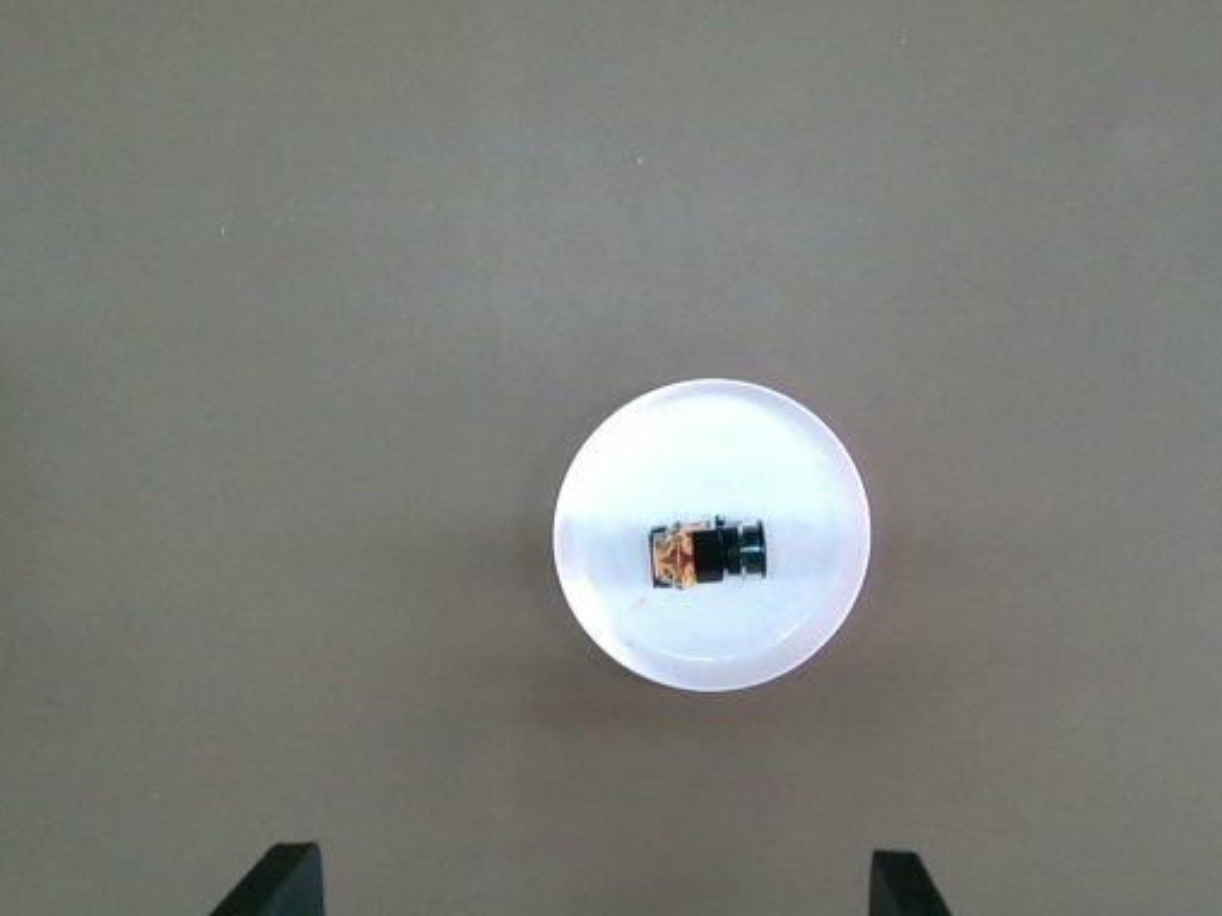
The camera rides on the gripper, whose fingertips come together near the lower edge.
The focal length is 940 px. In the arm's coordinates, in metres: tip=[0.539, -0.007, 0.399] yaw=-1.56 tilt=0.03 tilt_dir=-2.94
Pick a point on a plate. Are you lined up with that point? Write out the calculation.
Plate: pixel (709, 447)
Going straight down, the gripper lands at: (638, 537)
Gap right in the picture ≈ 0.044 m
Gap up in the picture ≈ 0.054 m
Picture right, in the arm's axes = (cos(yaw), sin(yaw)) = (cos(-1.56), sin(-1.56)) = (0.011, -1.000)
Picture up, in the arm's axes = (-sin(yaw), cos(yaw)) = (1.000, 0.011)
Move = gap right · picture right + gap up · picture up = 0.044 · (0.011, -1.000) + 0.054 · (1.000, 0.011) = (0.054, -0.043) m
Target = tip + move = (0.539, -0.007) + (0.054, -0.043) = (0.593, -0.050) m
Distance to move = √(0.054² + (-0.043)²) = 0.069 m
Lined up (within 0.02 m)? 0.069 ≥ 0.02, so no
